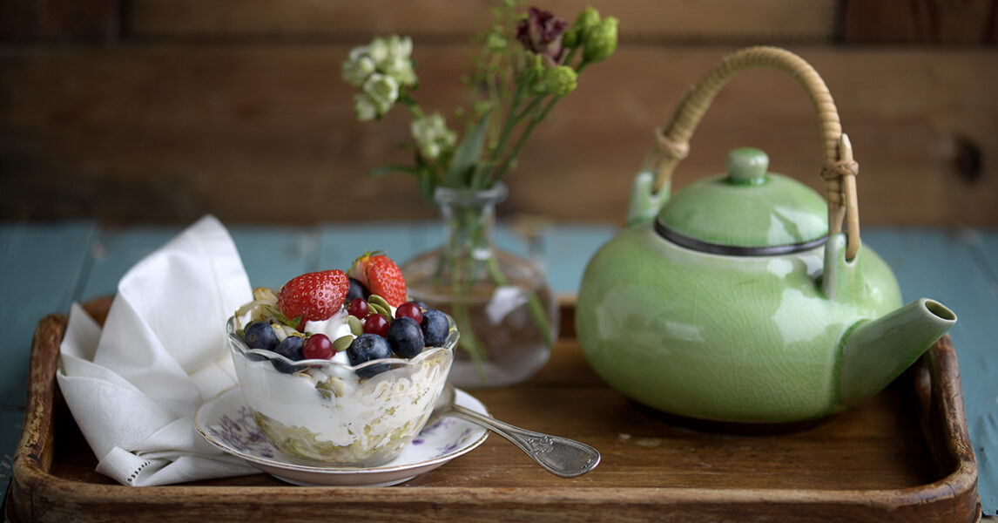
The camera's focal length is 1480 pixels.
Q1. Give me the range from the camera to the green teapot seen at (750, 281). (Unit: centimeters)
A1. ~81.2 cm

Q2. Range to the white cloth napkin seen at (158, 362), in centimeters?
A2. ~83.4 cm

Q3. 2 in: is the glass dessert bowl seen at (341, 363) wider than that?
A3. yes

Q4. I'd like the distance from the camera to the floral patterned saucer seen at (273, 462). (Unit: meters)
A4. ~0.755 m

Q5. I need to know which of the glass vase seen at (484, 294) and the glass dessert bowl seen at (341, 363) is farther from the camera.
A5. the glass vase

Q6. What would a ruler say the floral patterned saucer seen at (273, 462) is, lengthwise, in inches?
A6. ~5.9 in

